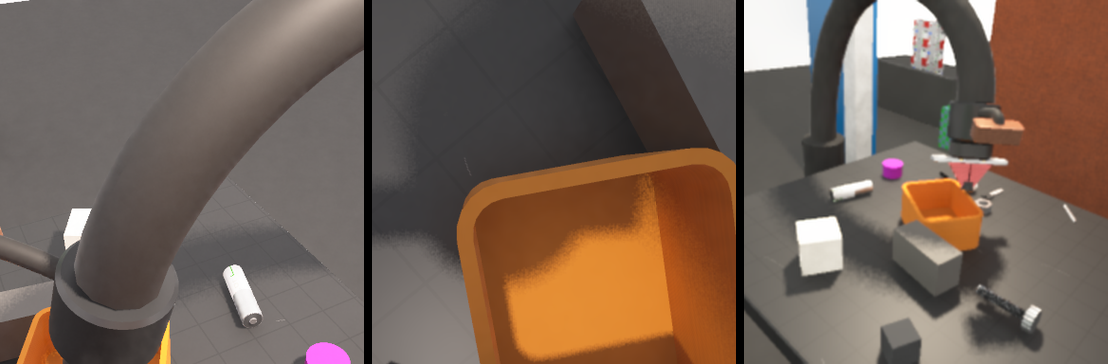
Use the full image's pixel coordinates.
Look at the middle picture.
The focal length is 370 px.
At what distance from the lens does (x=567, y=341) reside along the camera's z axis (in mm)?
169

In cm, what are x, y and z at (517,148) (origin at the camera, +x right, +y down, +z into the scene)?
(-1.7, -1.5, 16.5)

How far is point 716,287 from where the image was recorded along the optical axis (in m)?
0.142

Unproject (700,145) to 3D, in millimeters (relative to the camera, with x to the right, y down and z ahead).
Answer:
(50, -12, 139)

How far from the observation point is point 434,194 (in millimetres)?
157

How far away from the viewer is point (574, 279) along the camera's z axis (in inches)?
6.66

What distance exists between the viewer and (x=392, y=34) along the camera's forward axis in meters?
0.152

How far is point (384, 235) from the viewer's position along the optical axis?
0.502 feet

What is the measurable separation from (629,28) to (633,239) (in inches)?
3.48

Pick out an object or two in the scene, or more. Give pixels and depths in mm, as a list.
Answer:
- bin (622, 305): 174 mm
- block (707, 57): 129 mm

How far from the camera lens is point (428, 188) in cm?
15.7

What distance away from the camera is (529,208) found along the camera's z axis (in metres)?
0.164
